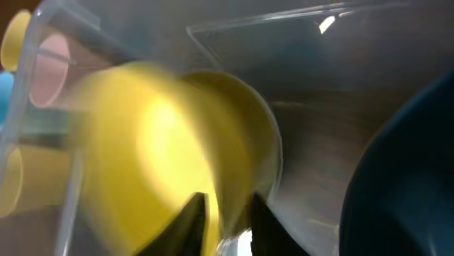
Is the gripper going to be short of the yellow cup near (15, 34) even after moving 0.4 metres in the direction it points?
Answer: no
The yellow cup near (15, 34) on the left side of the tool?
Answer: yes
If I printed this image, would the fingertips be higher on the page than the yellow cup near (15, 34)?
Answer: no
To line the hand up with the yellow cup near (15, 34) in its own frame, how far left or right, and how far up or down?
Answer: 0.258 metres left, then 0.058 metres up
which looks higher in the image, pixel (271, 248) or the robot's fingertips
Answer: the robot's fingertips
